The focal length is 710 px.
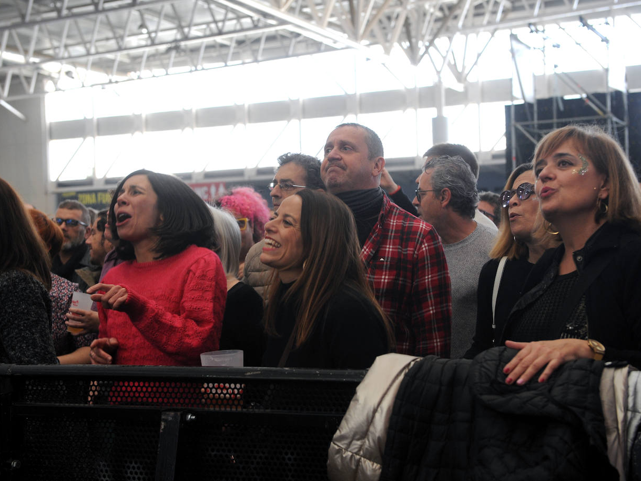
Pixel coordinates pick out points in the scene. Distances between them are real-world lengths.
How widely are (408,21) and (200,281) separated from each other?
1255 centimetres

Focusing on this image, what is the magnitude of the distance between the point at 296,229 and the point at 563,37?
49.3ft

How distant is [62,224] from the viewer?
515 cm

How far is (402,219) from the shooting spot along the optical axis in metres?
2.82

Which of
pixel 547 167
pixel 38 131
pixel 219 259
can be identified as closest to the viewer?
pixel 547 167

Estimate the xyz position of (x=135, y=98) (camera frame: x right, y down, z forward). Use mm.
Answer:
(-5396, -4132, 20672)

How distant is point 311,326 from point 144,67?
1994 centimetres

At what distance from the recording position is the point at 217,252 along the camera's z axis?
299 centimetres

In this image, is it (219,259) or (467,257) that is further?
(467,257)

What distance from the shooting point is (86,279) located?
13.6 ft

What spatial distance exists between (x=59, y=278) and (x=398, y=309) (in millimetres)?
1658

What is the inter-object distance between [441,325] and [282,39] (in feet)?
57.5

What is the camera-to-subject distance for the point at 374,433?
4.31 feet

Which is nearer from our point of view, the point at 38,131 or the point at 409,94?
the point at 409,94

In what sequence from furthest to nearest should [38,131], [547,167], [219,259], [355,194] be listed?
[38,131] → [355,194] → [219,259] → [547,167]

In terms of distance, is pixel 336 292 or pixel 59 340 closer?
pixel 336 292

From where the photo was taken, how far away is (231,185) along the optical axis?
19438mm

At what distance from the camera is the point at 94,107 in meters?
21.3

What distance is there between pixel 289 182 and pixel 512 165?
6.27 m

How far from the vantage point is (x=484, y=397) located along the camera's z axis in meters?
1.28

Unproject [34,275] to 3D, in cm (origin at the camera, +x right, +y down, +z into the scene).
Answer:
(-94, 11, 232)

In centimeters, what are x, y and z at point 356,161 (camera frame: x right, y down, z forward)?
(15, -33, 295)

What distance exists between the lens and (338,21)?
629 inches
